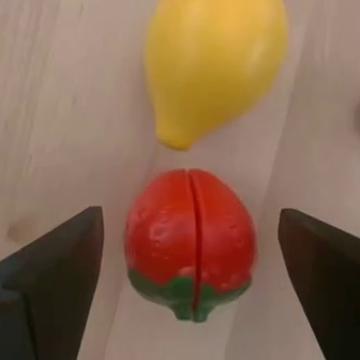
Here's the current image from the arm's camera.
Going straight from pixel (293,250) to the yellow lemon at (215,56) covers 2.3 in.
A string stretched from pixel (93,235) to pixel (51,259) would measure 1.1 in.
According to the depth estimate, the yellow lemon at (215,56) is 3.8 in from the camera.
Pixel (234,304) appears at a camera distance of 5.7 in.
